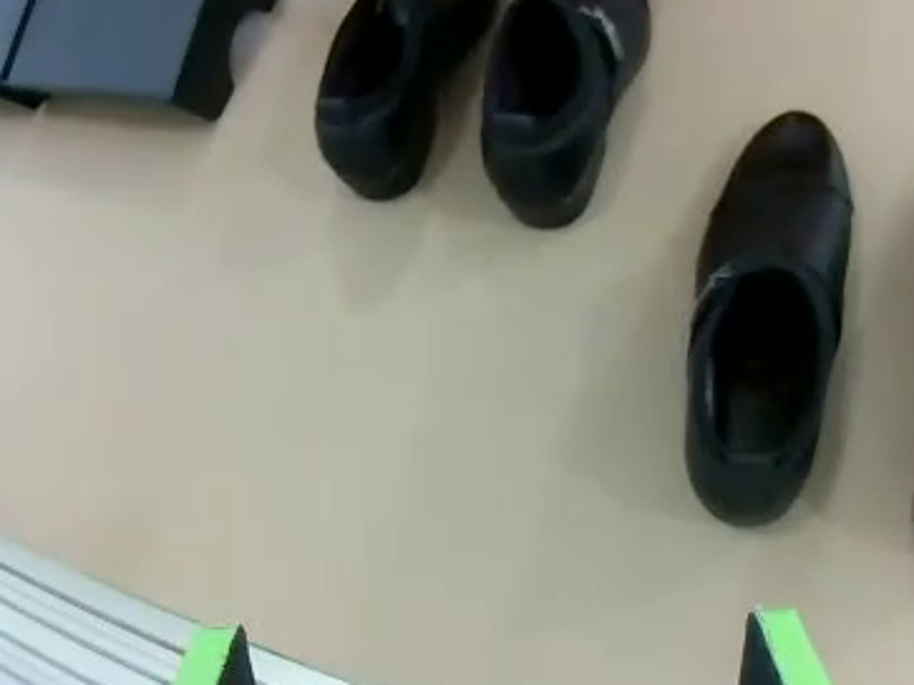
Looking through the camera, the glossy black leather loafer at pixel (409, 31) is about 580 mm away.
The estimated width of the shoe at pixel (771, 268) is 79 mm.
